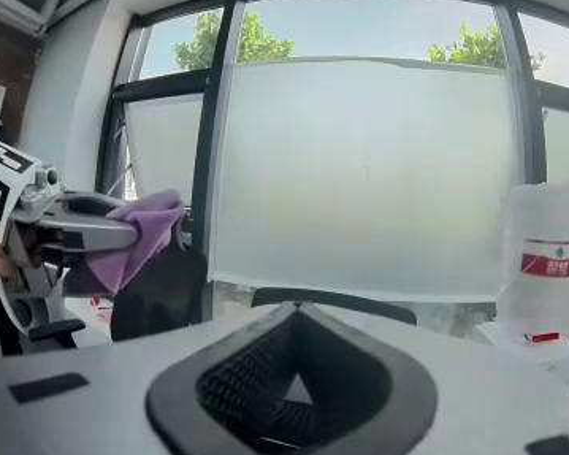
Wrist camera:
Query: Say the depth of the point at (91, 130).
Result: approx. 134 centimetres
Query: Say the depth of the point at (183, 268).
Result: approx. 86 centimetres
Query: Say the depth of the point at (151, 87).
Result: approx. 132 centimetres
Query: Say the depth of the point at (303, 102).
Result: approx. 117 centimetres
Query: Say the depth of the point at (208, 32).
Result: approx. 129 centimetres
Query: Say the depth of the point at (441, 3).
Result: approx. 90 centimetres
